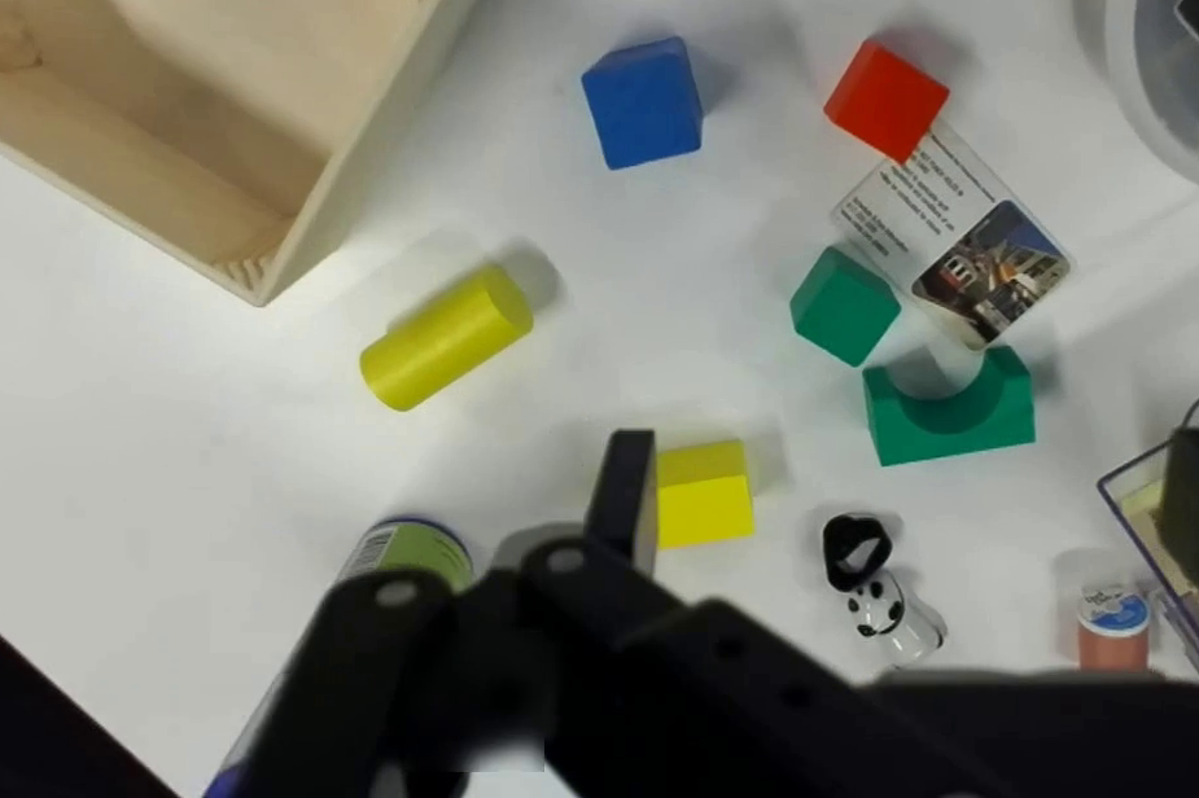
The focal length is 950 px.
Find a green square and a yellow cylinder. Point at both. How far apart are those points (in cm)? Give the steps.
Green square: pixel (847, 307), depth ≈ 34.0 cm
Yellow cylinder: pixel (472, 323), depth ≈ 34.4 cm
Difference in the image plane ≈ 13.5 cm
Depth difference = 34.4 − 34.0 = 0.4 cm
Straight-line distance = √(difference in the image plane² + depth difference²) = √(13.5² + 0.4²) = 13.5 cm
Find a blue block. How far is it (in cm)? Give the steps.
Pixel: (639, 83)
Edge pixels: (593, 116), (696, 90)
Apparent size = √((696 − 593)² + (116 − 90)²) = 106 px
Physical size ≈ 3.2 cm
Distance = focal length × physical size ÷ apparent size = 950 × 3.2 ÷ 106 = 28.7 cm
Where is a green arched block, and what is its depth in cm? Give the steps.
Pixel: (927, 430)
Edge pixels: (868, 419), (1031, 393)
Apparent size = √((1031 − 868)² + (419 − 393)²) = 165 px
Physical size ≈ 6.1 cm
Distance = focal length × physical size ÷ apparent size = 950 × 6.1 ÷ 165 = 35.1 cm
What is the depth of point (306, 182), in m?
0.35
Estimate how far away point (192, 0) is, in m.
0.33
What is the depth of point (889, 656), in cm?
42.5
